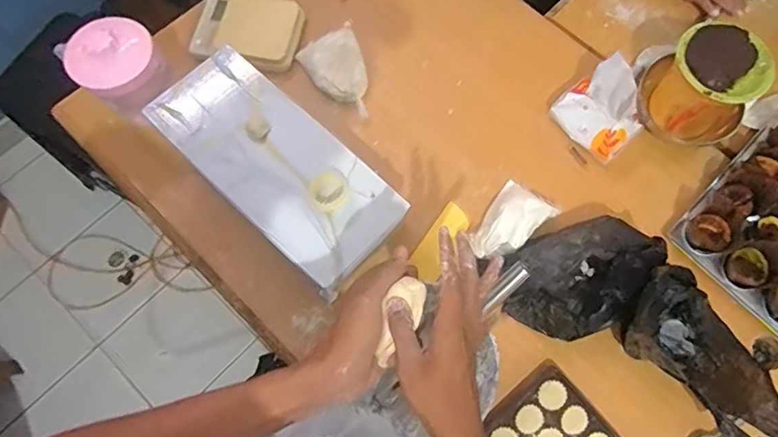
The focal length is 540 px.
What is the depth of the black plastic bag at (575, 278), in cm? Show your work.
Endpoints: (502, 306), (667, 250)
True size ~ 25.2 cm
Apparent size = sqrt((667 - 502)**2 + (306 - 250)**2) = 174 px
Distance from the camera = focal length * true size / apparent size = 540 * 25.2 / 174 = 78.2 cm
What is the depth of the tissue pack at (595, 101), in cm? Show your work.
Endpoints: (564, 133), (631, 68)
True size ~ 15.1 cm
Apparent size = sqrt((631 - 564)**2 + (133 - 68)**2) = 93 px
Distance from the camera = focal length * true size / apparent size = 540 * 15.1 / 93 = 87.7 cm
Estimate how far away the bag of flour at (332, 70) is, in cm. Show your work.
Endpoints: (320, 37), (363, 118)
True size ~ 15.8 cm
Apparent size = sqrt((363 - 320)**2 + (118 - 37)**2) = 92 px
Distance from the camera = focal length * true size / apparent size = 540 * 15.8 / 92 = 92.7 cm
